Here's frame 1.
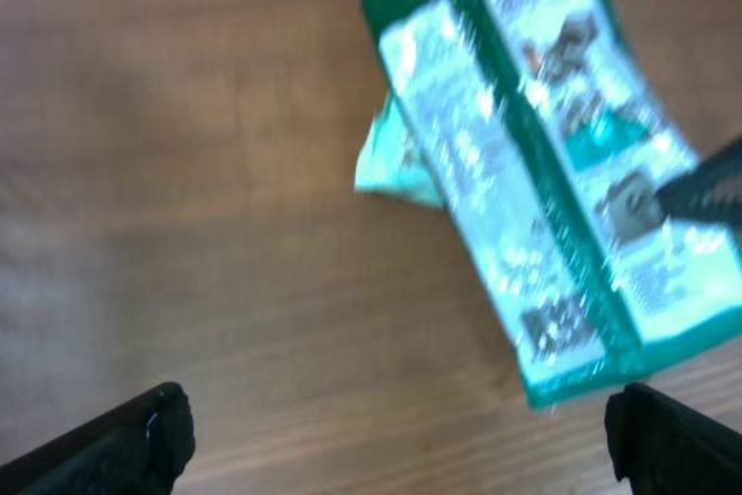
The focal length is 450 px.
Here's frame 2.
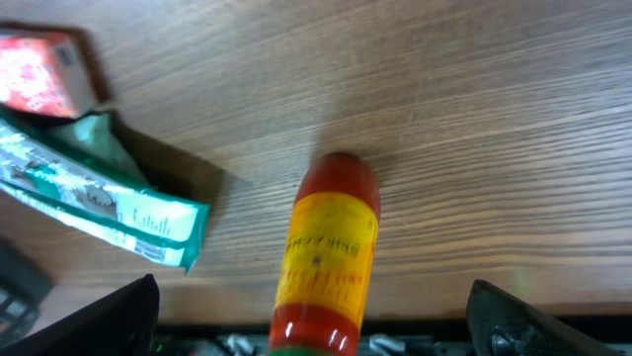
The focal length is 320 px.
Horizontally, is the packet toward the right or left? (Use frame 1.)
right
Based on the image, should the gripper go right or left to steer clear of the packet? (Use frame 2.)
right
